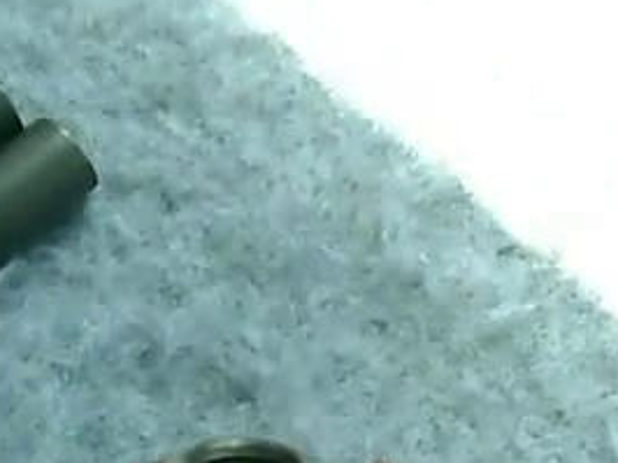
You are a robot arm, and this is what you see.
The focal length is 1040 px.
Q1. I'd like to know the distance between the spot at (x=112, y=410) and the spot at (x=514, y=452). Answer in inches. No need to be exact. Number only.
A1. 3

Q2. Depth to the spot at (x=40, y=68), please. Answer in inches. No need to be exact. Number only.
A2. 9

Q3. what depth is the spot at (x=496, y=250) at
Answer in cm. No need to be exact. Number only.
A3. 23

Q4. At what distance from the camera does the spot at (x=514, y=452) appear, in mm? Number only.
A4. 206

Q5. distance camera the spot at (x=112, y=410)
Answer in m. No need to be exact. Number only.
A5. 0.20

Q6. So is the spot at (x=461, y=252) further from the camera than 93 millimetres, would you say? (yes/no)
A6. yes

